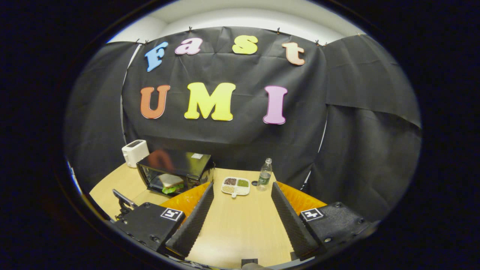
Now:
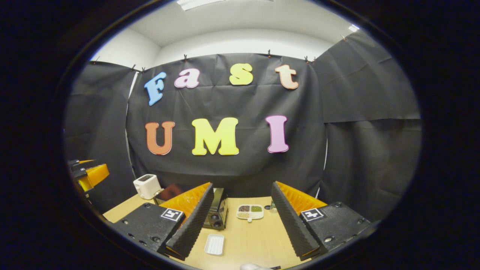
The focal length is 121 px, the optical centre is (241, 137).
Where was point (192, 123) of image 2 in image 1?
[188, 86]
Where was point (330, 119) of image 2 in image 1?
[333, 101]
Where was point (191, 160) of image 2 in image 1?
[182, 124]
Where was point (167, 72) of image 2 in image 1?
[169, 42]
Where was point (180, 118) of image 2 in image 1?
[177, 82]
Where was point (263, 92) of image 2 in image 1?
[266, 62]
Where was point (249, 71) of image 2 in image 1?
[255, 43]
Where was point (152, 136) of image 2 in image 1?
[146, 100]
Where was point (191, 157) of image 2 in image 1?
[183, 121]
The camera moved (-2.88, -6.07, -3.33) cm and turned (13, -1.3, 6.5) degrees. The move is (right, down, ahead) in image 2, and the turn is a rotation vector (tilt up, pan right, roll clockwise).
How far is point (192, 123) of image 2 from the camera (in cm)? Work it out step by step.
In image 1: (188, 86)
Lens distortion: too large to triangulate
Depth ≈ 79.3 cm
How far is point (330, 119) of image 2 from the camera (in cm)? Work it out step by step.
In image 1: (333, 101)
Lens distortion: too large to triangulate
Depth ≈ 71.1 cm
